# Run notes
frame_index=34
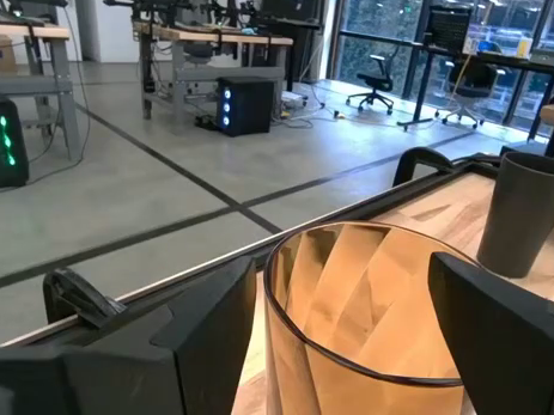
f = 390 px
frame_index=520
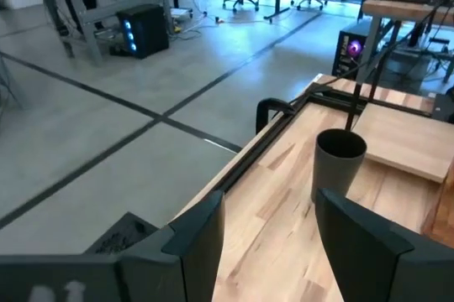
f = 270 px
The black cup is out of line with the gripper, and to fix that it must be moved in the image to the left.
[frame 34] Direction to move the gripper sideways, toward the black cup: right.
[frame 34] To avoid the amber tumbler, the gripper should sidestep left.
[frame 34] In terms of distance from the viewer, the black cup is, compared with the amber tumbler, farther.
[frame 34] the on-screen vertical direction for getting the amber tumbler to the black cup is up
